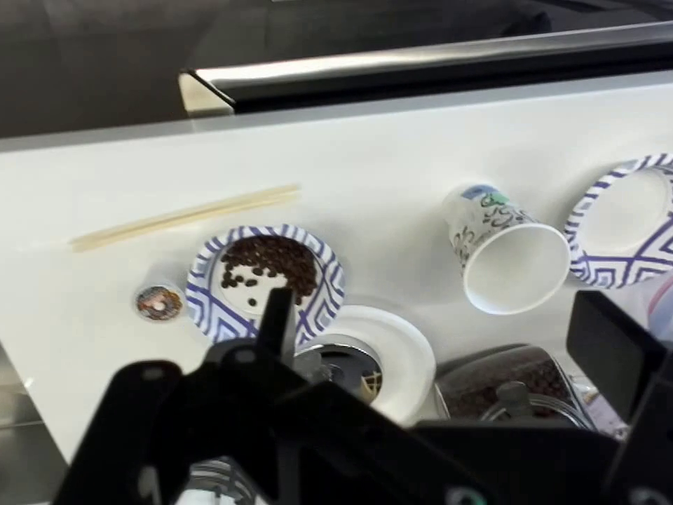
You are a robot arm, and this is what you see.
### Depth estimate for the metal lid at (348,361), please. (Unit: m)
0.585 meters

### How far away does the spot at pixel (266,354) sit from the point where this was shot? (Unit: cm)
11.6 centimeters

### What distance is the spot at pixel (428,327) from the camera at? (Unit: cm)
58.6 centimeters

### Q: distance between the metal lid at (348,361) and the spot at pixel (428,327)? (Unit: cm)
10.0 centimeters

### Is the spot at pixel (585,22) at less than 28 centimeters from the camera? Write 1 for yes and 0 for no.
0

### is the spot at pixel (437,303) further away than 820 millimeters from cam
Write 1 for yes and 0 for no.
0

